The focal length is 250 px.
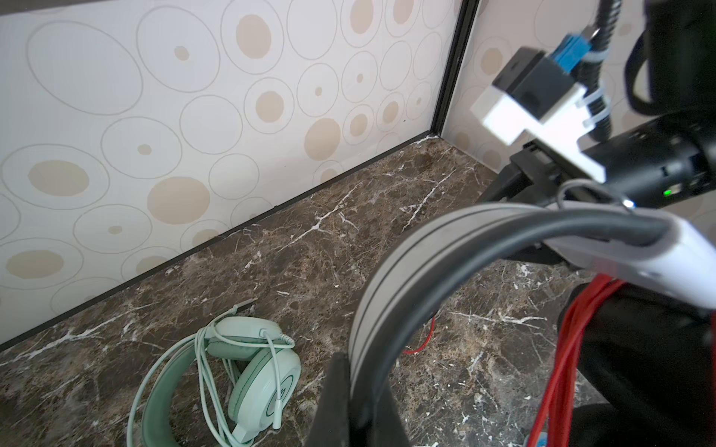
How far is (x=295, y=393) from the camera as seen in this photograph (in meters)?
0.384

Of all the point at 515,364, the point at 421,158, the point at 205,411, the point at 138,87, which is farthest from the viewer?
the point at 421,158

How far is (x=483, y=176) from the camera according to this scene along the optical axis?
0.686 meters

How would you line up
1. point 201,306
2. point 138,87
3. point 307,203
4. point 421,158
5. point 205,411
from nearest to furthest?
1. point 205,411
2. point 138,87
3. point 201,306
4. point 307,203
5. point 421,158

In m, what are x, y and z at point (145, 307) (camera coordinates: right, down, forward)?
(-0.387, 0.146, 0.463)

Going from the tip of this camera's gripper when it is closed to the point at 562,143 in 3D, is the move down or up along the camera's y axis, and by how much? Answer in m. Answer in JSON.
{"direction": "up", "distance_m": 0.099}

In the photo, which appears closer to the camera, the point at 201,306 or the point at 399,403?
the point at 399,403

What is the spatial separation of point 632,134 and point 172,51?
1.729 feet

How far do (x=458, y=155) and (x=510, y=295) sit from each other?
41.2cm

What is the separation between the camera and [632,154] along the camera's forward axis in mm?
169

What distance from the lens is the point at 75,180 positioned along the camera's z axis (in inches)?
15.03

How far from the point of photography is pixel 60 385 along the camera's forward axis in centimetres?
38.9

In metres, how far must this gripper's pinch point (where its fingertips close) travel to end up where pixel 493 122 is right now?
0.153

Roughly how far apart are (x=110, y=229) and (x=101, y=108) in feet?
0.674

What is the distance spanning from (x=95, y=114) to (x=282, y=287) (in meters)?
0.370

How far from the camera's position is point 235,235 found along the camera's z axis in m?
0.565

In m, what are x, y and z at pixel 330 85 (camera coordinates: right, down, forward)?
(-0.053, -0.283, 0.549)

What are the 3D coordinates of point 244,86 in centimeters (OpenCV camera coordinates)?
(-19.8, -22.9, 44.8)

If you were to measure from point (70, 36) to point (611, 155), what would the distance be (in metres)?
0.560

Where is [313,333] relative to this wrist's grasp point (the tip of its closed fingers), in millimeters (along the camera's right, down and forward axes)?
(-72, 130, 344)

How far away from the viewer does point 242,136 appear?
499 mm

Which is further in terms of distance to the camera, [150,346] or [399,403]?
[150,346]

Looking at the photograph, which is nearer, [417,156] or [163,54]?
[163,54]

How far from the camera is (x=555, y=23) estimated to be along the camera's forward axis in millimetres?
521

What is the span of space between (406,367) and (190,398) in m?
0.336

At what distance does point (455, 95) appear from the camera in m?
0.767

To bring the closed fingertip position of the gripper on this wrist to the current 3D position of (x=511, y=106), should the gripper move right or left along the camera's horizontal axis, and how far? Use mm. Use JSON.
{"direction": "right", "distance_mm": 95}
